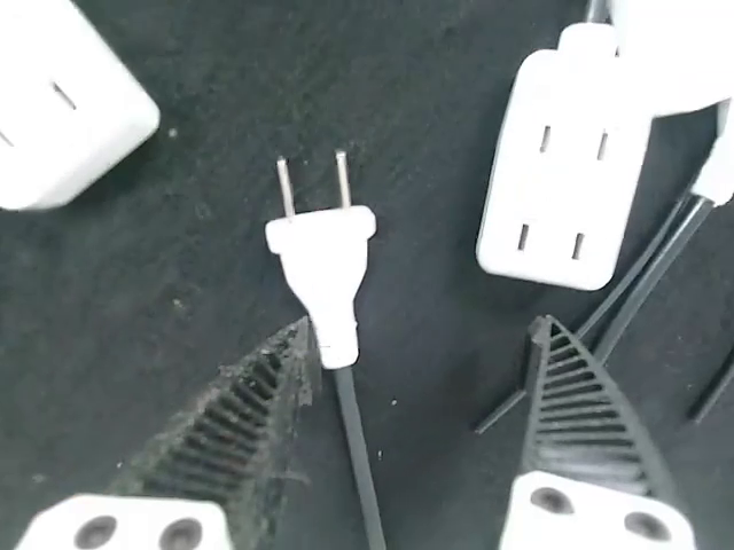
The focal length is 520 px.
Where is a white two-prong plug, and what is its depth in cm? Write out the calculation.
Position in the image: (319, 245)
Edges: (272, 251), (366, 264)
Span in pixels = √((366 − 272)² + (264 − 251)²) = 95 px
Physical span ≈ 2.2 cm
Depth = focal length × physical span / span in pixels = 520 × 2.2 / 95 = 12.0 cm
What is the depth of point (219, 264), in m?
0.123
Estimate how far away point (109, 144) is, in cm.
9.2
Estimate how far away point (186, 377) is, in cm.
12.8
